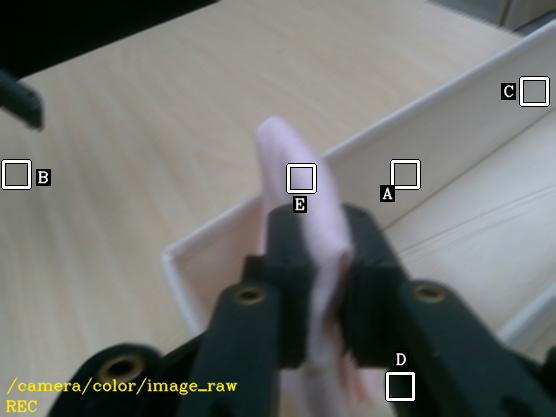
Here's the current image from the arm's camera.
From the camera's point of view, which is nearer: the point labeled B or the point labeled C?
The point labeled C, it seems.
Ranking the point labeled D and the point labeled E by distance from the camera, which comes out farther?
The point labeled E.
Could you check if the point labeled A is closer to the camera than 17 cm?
nope
